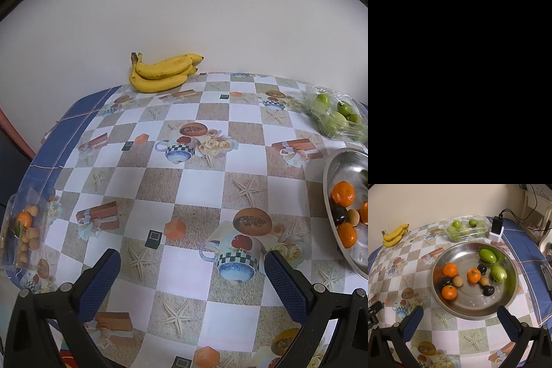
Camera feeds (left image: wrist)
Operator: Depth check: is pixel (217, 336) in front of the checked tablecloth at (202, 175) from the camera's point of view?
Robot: yes
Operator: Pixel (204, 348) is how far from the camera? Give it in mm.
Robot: 138 mm
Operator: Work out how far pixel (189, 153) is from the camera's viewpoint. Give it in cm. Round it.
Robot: 29 cm
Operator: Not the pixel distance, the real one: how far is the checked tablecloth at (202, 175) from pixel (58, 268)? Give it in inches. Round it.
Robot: 12 in
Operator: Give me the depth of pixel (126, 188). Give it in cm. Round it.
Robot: 29 cm
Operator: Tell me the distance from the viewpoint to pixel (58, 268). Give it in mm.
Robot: 228 mm
